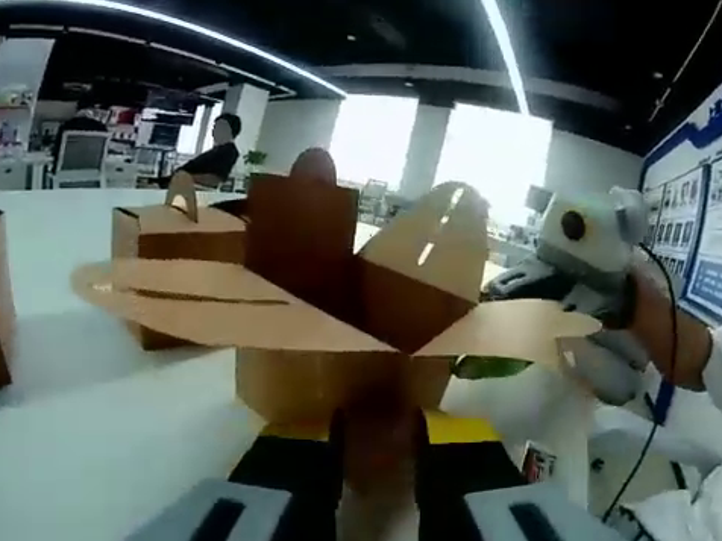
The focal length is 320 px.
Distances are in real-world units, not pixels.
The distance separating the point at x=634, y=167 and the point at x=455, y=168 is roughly 2.74 m.
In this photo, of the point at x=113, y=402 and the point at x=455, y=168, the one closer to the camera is the point at x=113, y=402.
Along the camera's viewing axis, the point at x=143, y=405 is 0.14 m out.
